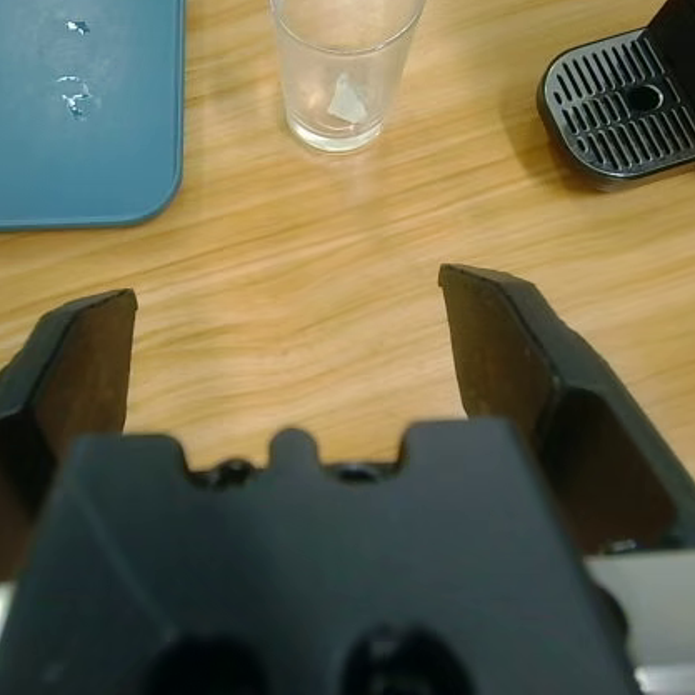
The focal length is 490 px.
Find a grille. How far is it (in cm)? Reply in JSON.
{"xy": [619, 120], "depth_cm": 26.7}
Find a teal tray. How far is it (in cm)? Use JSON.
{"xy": [52, 62], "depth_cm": 32.0}
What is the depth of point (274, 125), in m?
0.306
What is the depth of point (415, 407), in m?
0.267
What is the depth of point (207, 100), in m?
0.312
